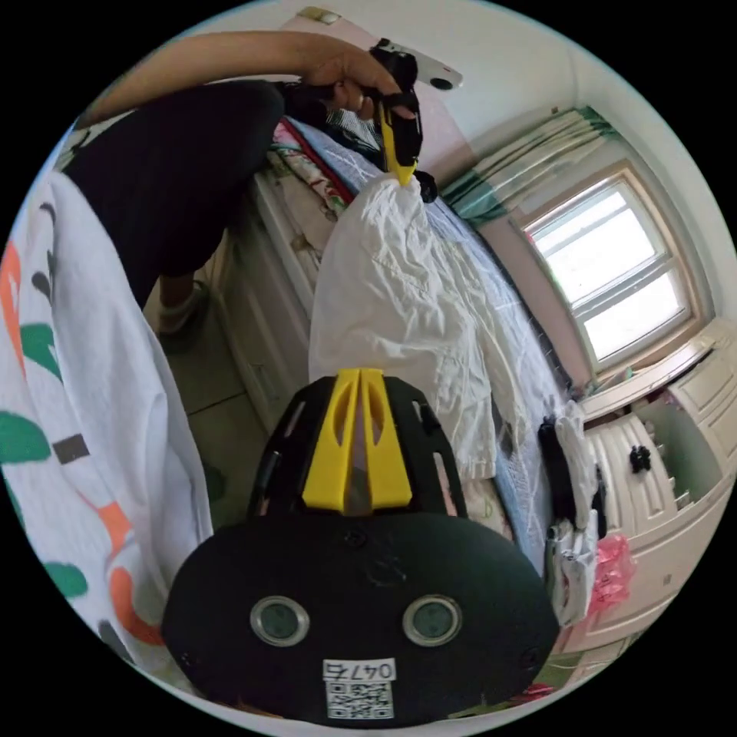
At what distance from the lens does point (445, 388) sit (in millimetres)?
194

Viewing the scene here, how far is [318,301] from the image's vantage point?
0.184m

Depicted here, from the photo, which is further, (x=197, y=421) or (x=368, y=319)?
(x=197, y=421)

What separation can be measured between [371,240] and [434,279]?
0.107 meters

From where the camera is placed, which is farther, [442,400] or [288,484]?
[442,400]

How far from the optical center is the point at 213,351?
0.534 metres

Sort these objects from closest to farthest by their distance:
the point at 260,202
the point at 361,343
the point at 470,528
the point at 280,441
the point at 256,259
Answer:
the point at 470,528 < the point at 280,441 < the point at 361,343 < the point at 260,202 < the point at 256,259

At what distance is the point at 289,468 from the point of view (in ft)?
0.217

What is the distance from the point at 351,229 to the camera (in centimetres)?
18.4

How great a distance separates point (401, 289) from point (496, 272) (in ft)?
4.411

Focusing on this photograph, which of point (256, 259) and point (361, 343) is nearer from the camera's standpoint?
point (361, 343)

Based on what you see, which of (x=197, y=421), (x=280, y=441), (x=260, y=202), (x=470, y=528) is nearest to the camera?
(x=470, y=528)

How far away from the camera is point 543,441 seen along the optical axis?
42.2cm

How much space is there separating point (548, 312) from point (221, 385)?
224.9cm

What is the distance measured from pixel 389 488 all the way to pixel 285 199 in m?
0.311

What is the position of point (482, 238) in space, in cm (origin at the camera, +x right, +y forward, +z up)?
(104.2, 156.4, 123.9)

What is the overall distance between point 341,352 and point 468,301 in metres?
0.266

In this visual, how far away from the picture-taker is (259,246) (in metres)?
0.263

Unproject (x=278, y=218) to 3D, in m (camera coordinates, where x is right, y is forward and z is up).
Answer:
(-0.108, 0.207, 0.189)

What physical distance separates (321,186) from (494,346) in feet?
1.043

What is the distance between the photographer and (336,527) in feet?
0.154

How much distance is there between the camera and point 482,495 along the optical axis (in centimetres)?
21.1

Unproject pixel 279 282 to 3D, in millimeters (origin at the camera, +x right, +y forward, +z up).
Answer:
(-116, 252, 121)
